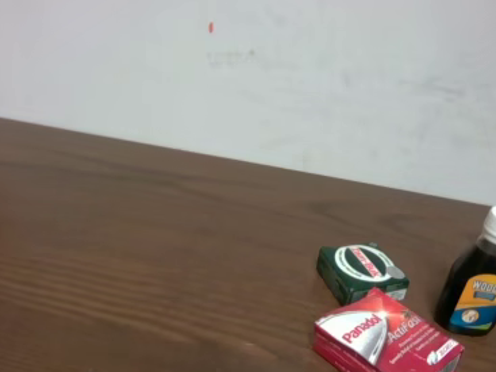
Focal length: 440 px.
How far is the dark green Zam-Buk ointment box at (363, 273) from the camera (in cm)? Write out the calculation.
Actual span: about 7.3 cm
Edges: (321, 276), (402, 271)
Span in the image = sqrt((402 - 321)^2 + (276 - 271)^2) = 81 px
Distance = focal length * actual span / span in the image = 440 * 7.3 / 81 = 39.7 cm
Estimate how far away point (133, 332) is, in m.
0.33
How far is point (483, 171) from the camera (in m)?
0.58
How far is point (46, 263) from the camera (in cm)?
37.7
